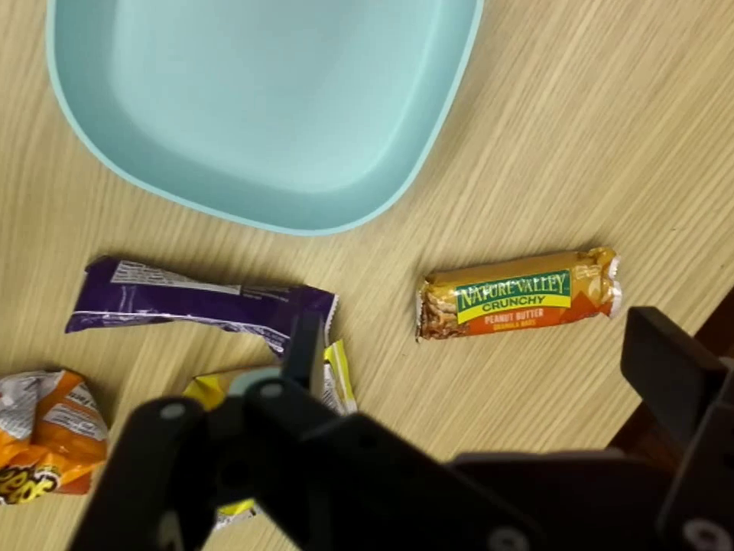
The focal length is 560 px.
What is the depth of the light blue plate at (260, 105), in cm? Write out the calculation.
True span: about 18.0 cm
Opposite edges: (67, 117), (444, 117)
Apparent span = 444 - 67 = 377 px
Depth = focal length * true span / apparent span = 560 * 18.0 / 377 = 26.7 cm
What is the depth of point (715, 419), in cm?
9.3
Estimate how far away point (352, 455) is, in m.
0.087
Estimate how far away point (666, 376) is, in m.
0.136
